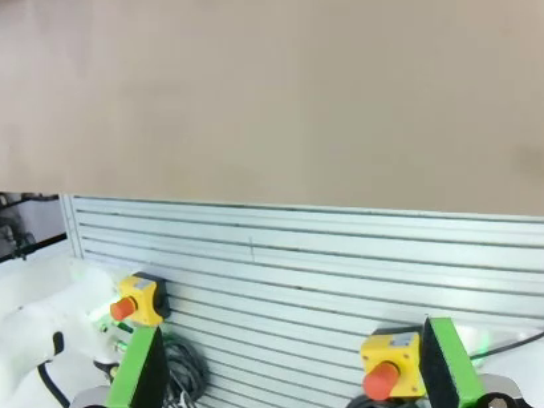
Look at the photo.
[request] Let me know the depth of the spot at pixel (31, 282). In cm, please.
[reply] About 109.9 centimeters
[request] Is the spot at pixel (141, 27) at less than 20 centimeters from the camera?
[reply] Nope
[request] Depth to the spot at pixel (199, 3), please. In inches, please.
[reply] About 19.3 inches
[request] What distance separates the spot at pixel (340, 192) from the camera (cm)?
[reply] About 46.1 centimeters
